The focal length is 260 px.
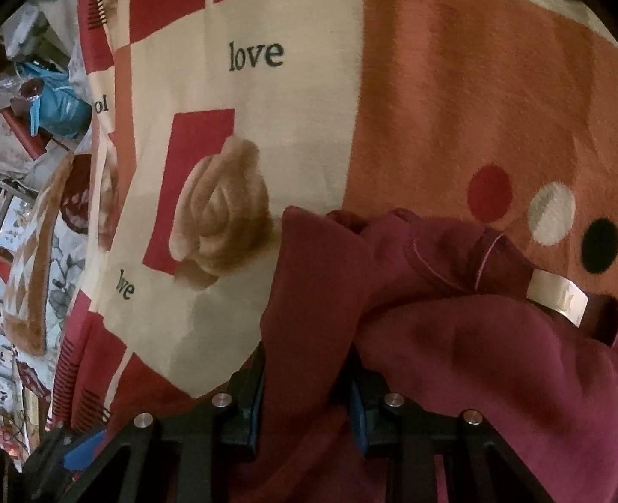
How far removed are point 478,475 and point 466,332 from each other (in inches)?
3.03

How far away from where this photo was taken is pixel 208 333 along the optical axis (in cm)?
17.8

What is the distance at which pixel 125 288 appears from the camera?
229 millimetres

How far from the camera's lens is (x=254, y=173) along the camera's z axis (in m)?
0.185

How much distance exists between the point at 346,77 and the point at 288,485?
0.213 m

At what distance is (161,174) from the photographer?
0.227m

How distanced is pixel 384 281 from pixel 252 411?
95mm

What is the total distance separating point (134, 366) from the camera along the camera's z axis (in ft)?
0.599

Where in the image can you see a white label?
(556, 296)

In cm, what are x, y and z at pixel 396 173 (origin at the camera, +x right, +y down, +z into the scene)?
(5.3, -4.8, 14.9)

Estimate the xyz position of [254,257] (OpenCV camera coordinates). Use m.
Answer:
(-0.042, 0.004, 0.201)

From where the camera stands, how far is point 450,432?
0.191 ft

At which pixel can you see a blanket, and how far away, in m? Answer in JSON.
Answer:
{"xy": [299, 151], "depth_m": 0.168}

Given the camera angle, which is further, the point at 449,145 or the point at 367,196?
the point at 367,196

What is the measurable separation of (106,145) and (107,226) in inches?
4.59

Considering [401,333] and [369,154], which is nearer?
[401,333]

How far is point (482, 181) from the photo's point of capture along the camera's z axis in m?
0.120

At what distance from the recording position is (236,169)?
19.1 centimetres

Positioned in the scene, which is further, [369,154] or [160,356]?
[160,356]
